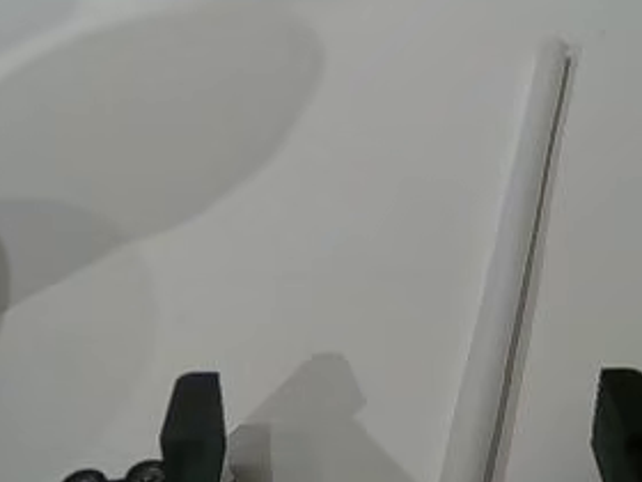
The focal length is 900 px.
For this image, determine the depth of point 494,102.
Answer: 9.9 inches
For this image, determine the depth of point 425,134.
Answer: 9.7 inches
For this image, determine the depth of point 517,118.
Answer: 9.7 inches
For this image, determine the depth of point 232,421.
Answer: 7.5 inches
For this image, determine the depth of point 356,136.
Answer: 9.7 inches
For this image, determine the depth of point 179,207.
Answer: 9.3 inches
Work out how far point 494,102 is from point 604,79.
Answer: 1.3 inches
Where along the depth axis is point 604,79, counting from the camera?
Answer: 10.0 inches
